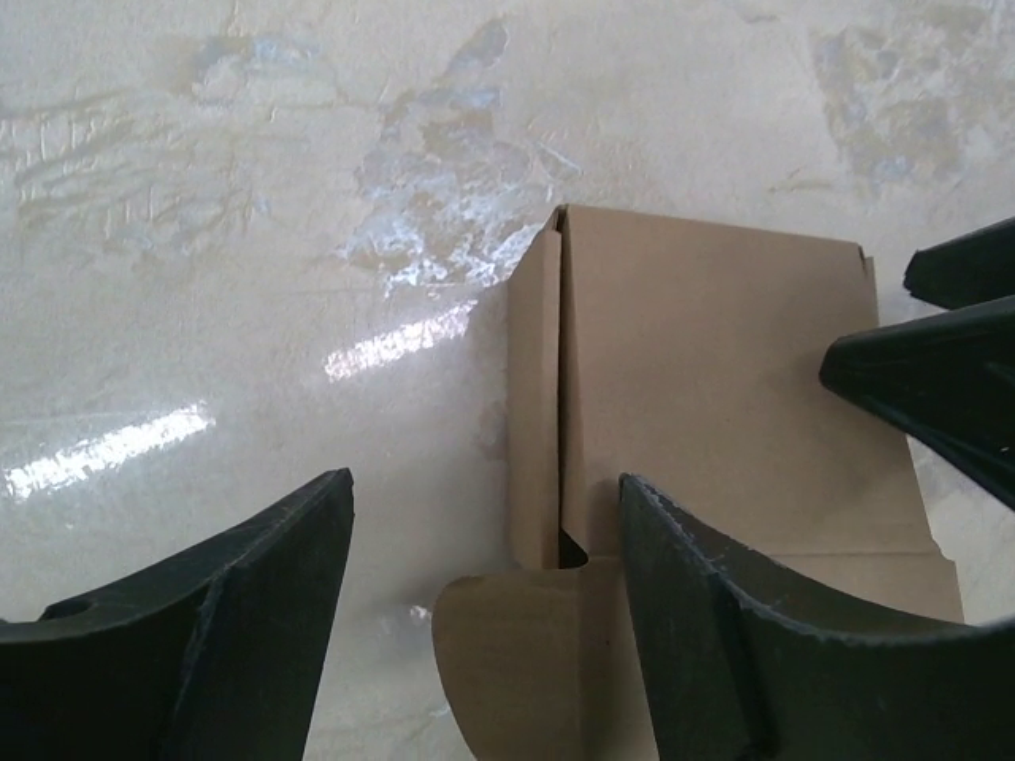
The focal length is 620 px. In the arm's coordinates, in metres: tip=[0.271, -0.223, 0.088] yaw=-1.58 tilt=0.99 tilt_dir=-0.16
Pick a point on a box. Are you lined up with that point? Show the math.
Box: at (668, 340)
Going straight down, the gripper lands at: (444, 480)
Offset right in the image ≈ 0.054 m
Offset up in the image ≈ 0.040 m
Image right, in the arm's axes = (cos(yaw), sin(yaw)) = (cos(-1.58), sin(-1.58)) = (-0.009, -1.000)
Image up, in the arm's axes = (-sin(yaw), cos(yaw)) = (1.000, -0.009)
Move = offset right · image right + offset up · image up = 0.054 · (-0.009, -1.000) + 0.040 · (1.000, -0.009) = (0.040, -0.054) m
New position = tip + move = (0.271, -0.223) + (0.040, -0.054) = (0.311, -0.277) m
Distance to move = √(0.040² + (-0.054)²) = 0.067 m
Lined up (within 0.02 m)? 0.067 ≥ 0.02, so no
